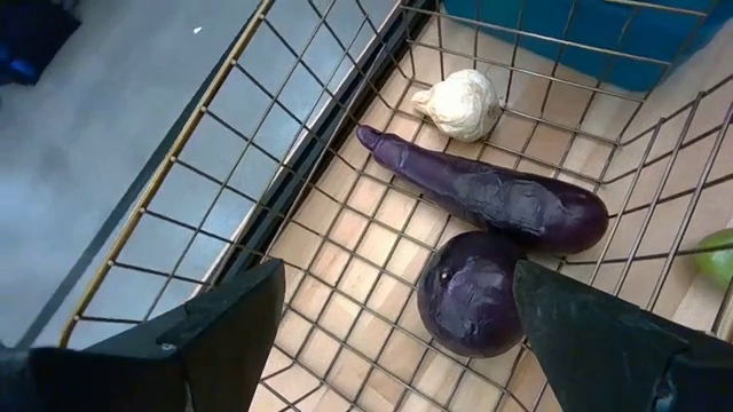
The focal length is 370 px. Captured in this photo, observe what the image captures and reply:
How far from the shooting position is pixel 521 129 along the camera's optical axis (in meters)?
0.26

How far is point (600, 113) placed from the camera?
0.807 ft

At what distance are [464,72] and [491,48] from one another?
70 millimetres

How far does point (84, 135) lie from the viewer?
5.709 ft

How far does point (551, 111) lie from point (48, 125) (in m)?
2.41

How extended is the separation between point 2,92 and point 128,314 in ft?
5.88

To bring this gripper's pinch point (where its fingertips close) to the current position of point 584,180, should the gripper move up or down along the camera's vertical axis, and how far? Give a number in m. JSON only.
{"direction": "up", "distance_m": 0.038}

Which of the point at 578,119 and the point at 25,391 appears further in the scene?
the point at 578,119

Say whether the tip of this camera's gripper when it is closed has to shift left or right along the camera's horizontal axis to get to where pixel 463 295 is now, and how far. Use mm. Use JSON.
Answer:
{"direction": "right", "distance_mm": 36}

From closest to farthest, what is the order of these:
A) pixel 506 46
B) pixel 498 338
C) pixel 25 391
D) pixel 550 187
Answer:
pixel 25 391 < pixel 498 338 < pixel 550 187 < pixel 506 46

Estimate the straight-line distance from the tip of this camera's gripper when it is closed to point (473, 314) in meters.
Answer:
0.09

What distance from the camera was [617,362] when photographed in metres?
0.07

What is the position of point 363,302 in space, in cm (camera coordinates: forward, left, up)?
(25.5, 0.4, -6.4)

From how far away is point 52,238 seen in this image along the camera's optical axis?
1.60m

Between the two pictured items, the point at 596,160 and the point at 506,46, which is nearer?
the point at 596,160

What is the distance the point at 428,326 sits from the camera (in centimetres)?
19.9

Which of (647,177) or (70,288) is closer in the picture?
(647,177)

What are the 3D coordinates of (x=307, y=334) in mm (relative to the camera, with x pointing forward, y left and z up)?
(259, 44, -87)

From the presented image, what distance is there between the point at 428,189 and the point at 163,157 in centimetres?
159.1

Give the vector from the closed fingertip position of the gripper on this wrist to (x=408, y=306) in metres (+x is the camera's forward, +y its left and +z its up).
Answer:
(0.138, -0.015, -0.045)

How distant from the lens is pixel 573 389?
8.0 cm

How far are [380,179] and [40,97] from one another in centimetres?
251.4

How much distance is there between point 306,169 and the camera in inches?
11.13

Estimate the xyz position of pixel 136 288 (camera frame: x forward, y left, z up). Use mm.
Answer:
(1357, 861, -292)

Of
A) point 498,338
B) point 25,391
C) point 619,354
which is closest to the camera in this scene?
point 25,391

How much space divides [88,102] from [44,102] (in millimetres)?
364

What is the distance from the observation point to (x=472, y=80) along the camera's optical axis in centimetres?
23.2
